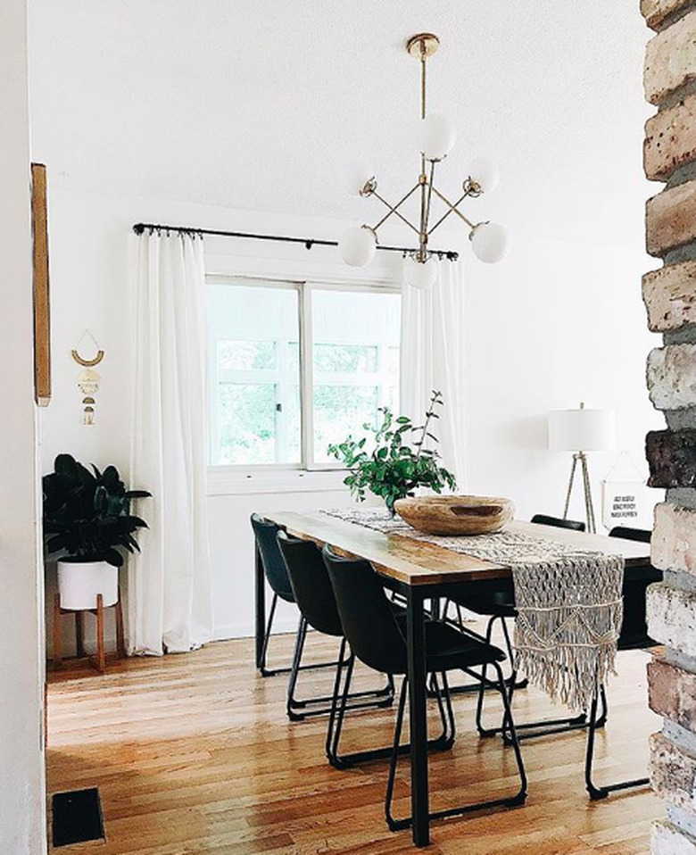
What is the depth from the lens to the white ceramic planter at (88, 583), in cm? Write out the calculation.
Edge pixels: (57, 586), (118, 586)
True size parallel to the image plane ≈ 30.3 cm
Apparent size = 118 − 57 = 61 px
Focal length ≈ 810 px
Depth = focal length × true size ÷ apparent size = 810 × 30.3 ÷ 61 = 402.3 cm
